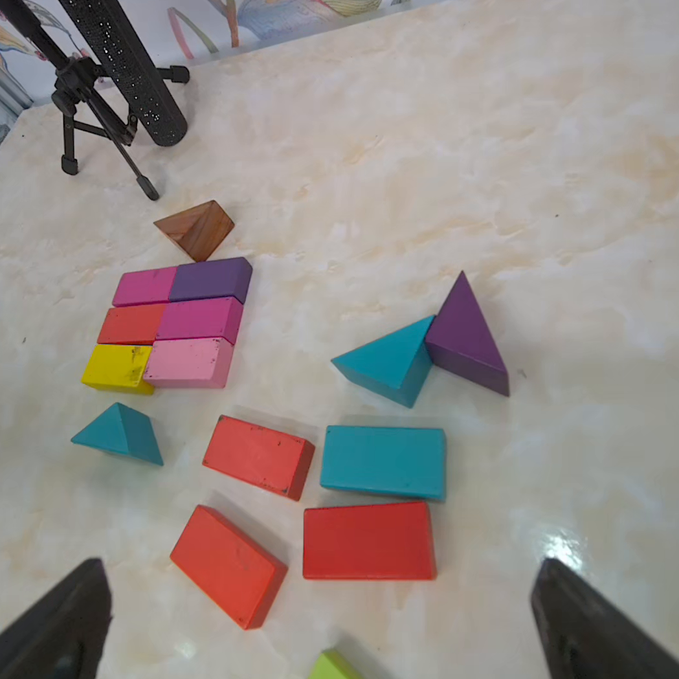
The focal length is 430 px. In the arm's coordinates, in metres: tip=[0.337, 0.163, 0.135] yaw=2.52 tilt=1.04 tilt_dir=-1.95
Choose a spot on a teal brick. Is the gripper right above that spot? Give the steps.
Teal brick: pixel (392, 461)
Where the gripper would land: (427, 602)
Offset right in the picture ≈ -0.007 m
Offset up in the picture ≈ 0.055 m
Picture right, in the arm's axes = (cos(yaw), sin(yaw)) = (cos(2.52), sin(2.52)) = (-0.813, 0.582)
Picture up, in the arm's axes = (-sin(yaw), cos(yaw)) = (-0.582, -0.813)
Move = offset right · picture right + offset up · picture up = -0.007 · (-0.813, 0.582) + 0.055 · (-0.582, -0.813) = (-0.026, -0.049) m
Goal = tip + move = (0.337, 0.163) + (-0.026, -0.049) = (0.311, 0.114) m
Length of the move = √((-0.026)² + (-0.049)²) = 0.055 m
Lined up (within 0.02 m)? 0.055 ≥ 0.02, so no
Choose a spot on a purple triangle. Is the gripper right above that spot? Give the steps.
Purple triangle: pixel (461, 345)
Where the gripper would land: (427, 602)
Offset right in the picture ≈ 0.034 m
Offset up in the picture ≈ 0.099 m
Picture right, in the arm's axes = (cos(yaw), sin(yaw)) = (cos(2.52), sin(2.52)) = (-0.813, 0.582)
Picture up, in the arm's axes = (-sin(yaw), cos(yaw)) = (-0.582, -0.813)
Move = offset right · picture right + offset up · picture up = 0.034 · (-0.813, 0.582) + 0.099 · (-0.582, -0.813) = (-0.085, -0.061) m
Goal = tip + move = (0.337, 0.163) + (-0.085, -0.061) = (0.252, 0.102) m
Length of the move = √((-0.085)² + (-0.061)²) = 0.105 m
Lined up (within 0.02 m)? 0.105 ≥ 0.02, so no
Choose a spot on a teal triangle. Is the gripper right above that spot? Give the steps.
Teal triangle: pixel (388, 367)
Where the gripper would land: (427, 602)
Offset right in the picture ≈ -0.002 m
Offset up in the picture ≈ 0.094 m
Picture right, in the arm's axes = (cos(yaw), sin(yaw)) = (cos(2.52), sin(2.52)) = (-0.813, 0.582)
Picture up, in the arm's axes = (-sin(yaw), cos(yaw)) = (-0.582, -0.813)
Move = offset right · picture right + offset up · picture up = -0.002 · (-0.813, 0.582) + 0.094 · (-0.582, -0.813) = (-0.053, -0.078) m
Goal = tip + move = (0.337, 0.163) + (-0.053, -0.078) = (0.284, 0.085) m
Length of the move = √((-0.053)² + (-0.078)²) = 0.094 m
Lined up (within 0.02 m)? 0.094 ≥ 0.02, so no
